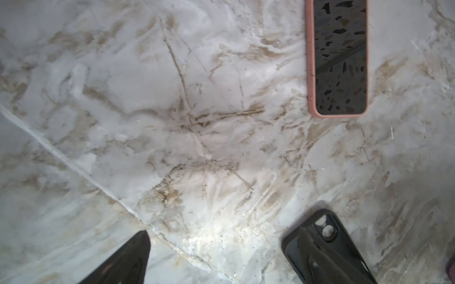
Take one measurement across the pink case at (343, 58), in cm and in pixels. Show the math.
True size: about 7.5 cm
Edge pixels: (306, 59), (368, 58)
Size in pixels = sqrt((368 - 306)^2 + (59 - 58)^2) = 62 px
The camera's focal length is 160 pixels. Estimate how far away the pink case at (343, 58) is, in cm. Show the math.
Depth = focal length * true size / size in pixels = 160 * 7.5 / 62 = 19.4 cm
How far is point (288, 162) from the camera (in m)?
0.188
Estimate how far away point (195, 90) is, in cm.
16.9
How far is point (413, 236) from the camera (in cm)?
21.9
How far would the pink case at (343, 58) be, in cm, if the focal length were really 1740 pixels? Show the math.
Depth = focal length * true size / size in pixels = 1740 * 7.5 / 62 = 210.5 cm
